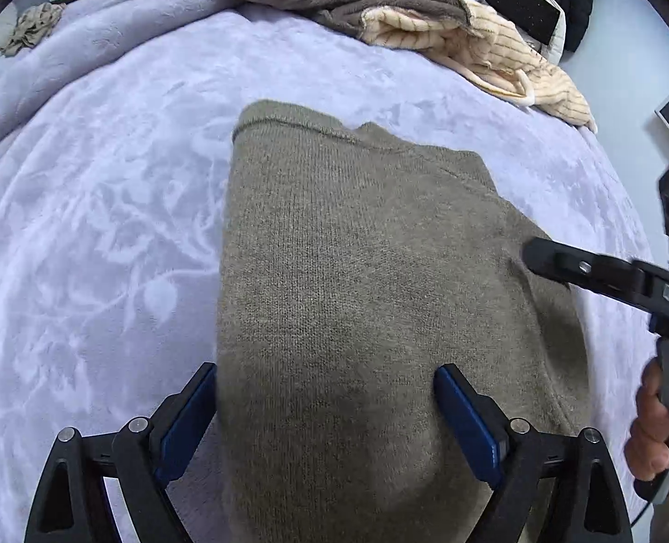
Is point (410, 61) more distant from the camera than 10 centimetres? (yes/no)
Yes
Where in the image do you see an olive knit sweater, and how far from the camera (in centimetres)?
(348, 272), 11.0 centimetres
I'm trying to tell which is farther from the camera, point (396, 115) or point (174, 103).
Point (396, 115)
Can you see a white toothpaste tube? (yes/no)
No
